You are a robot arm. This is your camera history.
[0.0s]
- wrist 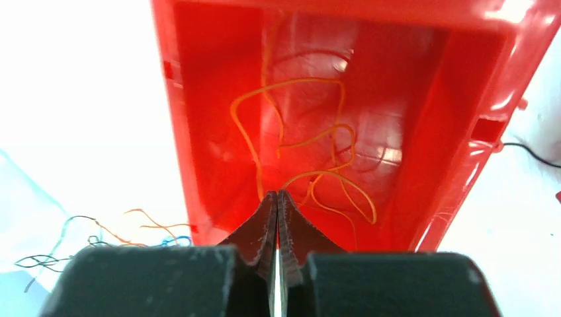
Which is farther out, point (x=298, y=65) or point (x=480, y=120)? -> Looks like point (x=298, y=65).
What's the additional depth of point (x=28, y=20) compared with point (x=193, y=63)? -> Something like 11.4 cm.
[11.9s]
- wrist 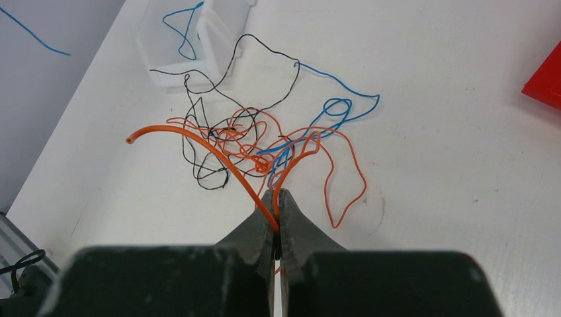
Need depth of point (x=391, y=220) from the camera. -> I'd say 24.7 cm.
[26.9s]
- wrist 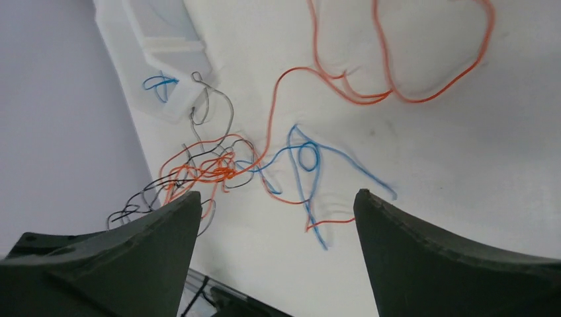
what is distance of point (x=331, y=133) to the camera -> Somewhere near 25.9 cm.
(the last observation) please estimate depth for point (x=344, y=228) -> The depth is 27.9 cm.
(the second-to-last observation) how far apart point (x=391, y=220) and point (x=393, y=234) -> Approximately 1.1 cm.
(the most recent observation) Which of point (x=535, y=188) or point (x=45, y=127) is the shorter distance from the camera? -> Point (x=535, y=188) is the nearer one.
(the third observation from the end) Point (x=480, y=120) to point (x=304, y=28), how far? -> Roughly 10.6 cm.
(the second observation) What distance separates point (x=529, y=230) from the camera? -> 20.6 cm, roughly.
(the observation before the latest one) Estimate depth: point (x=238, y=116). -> Approximately 35.8 cm.
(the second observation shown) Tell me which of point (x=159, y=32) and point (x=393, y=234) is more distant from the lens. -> My answer is point (x=159, y=32).
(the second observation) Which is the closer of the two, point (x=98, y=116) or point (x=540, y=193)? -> Point (x=540, y=193).
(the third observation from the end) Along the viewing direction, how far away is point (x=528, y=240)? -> Point (x=528, y=240) sits about 17.6 cm away.
